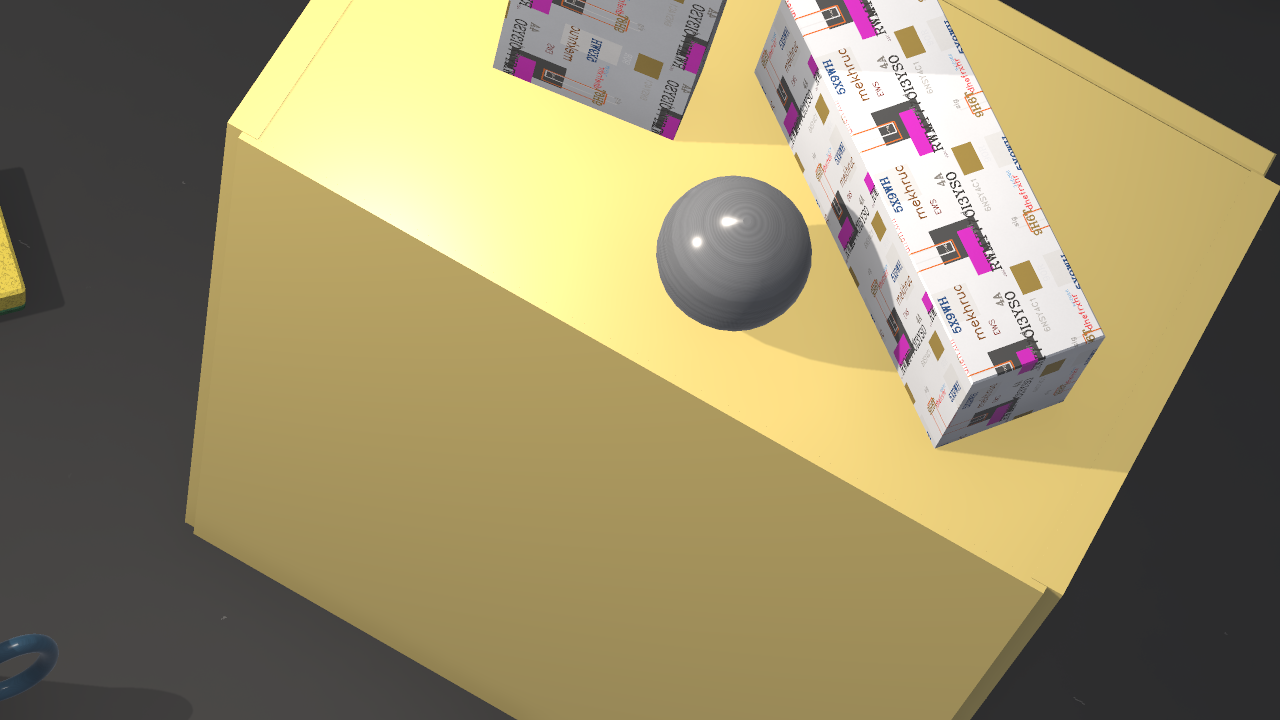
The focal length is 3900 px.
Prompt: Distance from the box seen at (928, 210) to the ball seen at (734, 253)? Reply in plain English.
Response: ~0.3 ft

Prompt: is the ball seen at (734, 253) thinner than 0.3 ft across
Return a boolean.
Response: true

